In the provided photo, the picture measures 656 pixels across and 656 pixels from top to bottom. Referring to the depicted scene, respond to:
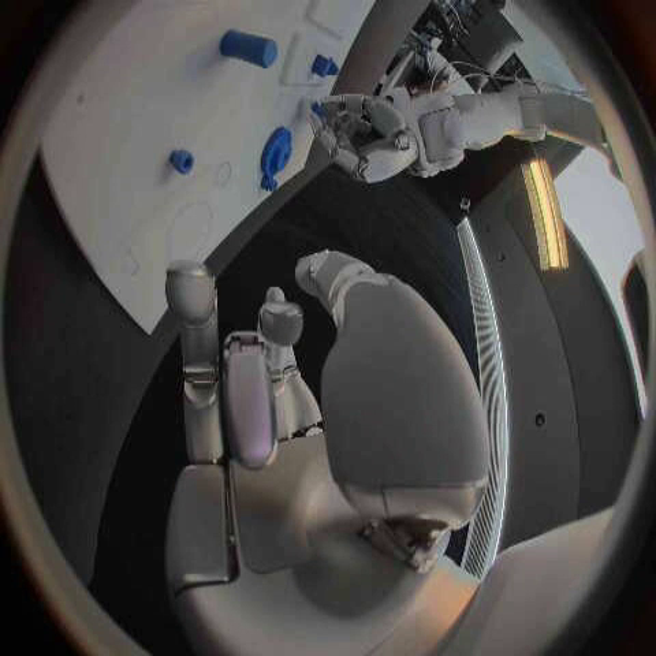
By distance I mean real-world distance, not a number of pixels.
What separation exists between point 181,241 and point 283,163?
0.173 metres

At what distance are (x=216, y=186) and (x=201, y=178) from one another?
0.095ft

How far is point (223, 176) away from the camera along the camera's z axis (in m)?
0.159

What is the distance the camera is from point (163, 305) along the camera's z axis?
164 mm

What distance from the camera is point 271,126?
0.566ft

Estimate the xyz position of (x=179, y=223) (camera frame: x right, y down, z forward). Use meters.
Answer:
(-0.140, -0.081, 0.135)

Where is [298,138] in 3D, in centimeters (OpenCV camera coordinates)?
(-4.3, -26.5, 25.6)

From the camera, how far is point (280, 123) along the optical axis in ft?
0.607

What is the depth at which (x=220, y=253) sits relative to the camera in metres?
0.273

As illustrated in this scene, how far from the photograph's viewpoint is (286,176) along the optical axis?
12.52 inches

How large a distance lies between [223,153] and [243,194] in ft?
0.268

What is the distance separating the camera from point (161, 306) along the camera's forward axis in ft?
0.531

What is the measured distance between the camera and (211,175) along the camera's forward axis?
14.1 cm

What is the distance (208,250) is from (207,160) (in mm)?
107

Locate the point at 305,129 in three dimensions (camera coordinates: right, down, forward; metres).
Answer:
(-0.031, -0.281, 0.252)

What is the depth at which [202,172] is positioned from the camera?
0.128 m
